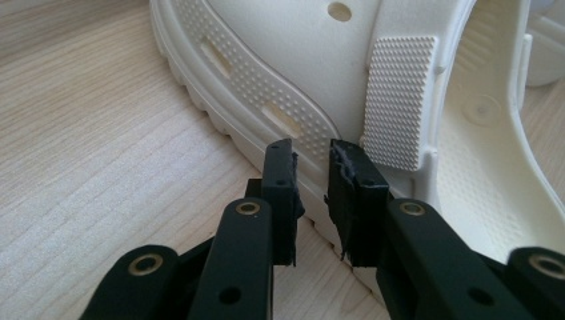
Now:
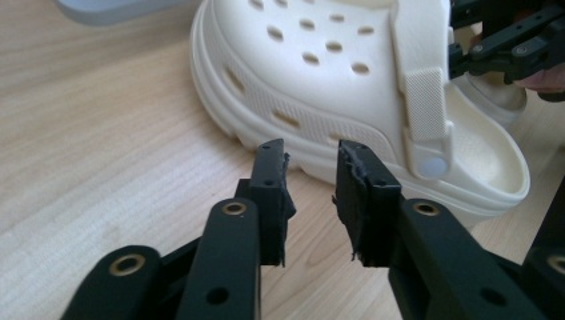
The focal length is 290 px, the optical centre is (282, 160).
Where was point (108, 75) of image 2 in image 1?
[38, 65]
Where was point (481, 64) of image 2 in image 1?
moved
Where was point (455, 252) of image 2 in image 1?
on the gripper
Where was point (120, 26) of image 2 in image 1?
out of view
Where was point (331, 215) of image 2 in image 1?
hidden
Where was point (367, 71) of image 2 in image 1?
moved
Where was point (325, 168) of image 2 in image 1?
hidden
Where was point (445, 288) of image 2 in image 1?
on the gripper
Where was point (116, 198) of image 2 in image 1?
[71, 257]
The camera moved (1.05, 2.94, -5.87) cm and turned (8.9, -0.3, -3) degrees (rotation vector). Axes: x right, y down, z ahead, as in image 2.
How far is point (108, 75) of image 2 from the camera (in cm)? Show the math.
Same point in image 1: (38, 65)
Lens distortion: small
With the camera's turn undone = (38, 65) rotated by (-8.9, 0.3, 3) degrees = (54, 101)
Shift in x = 54 - 108 = -54 px
Pixels from centre = 54 - 282 = -228 px
Depth = (focal length × move right - pixels from centre × move ahead) / shift = (290 × 1.05 - (-228) × (-5.87)) / (-54) = (304.5 - 1338.36) / (-54) = -1033.86 / (-54) = 19.1 cm
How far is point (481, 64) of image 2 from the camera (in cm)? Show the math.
Same point in image 1: it moved, so can't triangulate
Depth by eye ≈ 18.5 cm
